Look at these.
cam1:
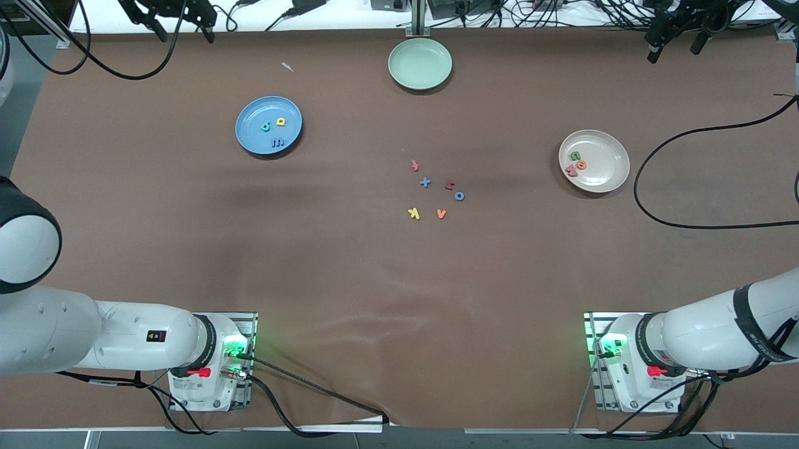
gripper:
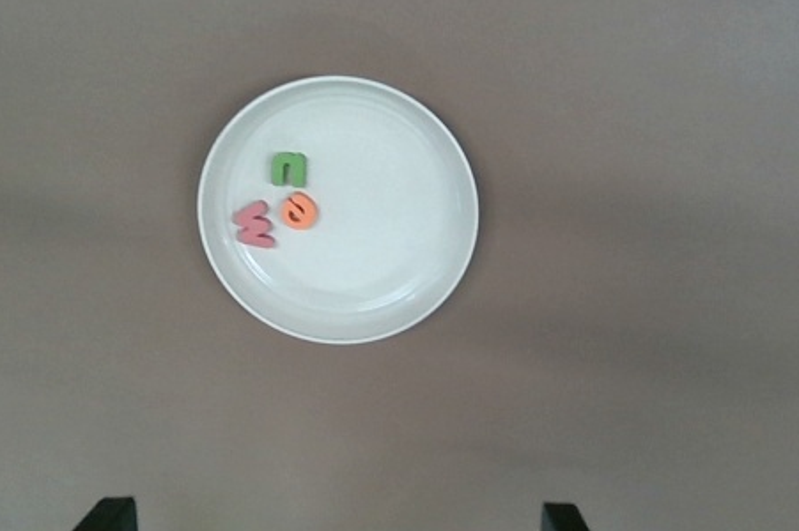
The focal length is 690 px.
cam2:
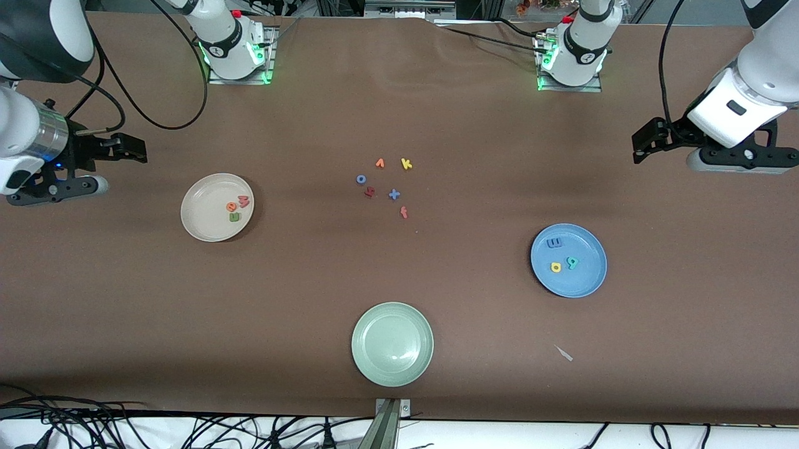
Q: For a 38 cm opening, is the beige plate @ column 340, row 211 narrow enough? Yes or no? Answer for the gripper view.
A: Yes.
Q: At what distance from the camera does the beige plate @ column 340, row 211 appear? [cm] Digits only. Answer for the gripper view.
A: 50.5
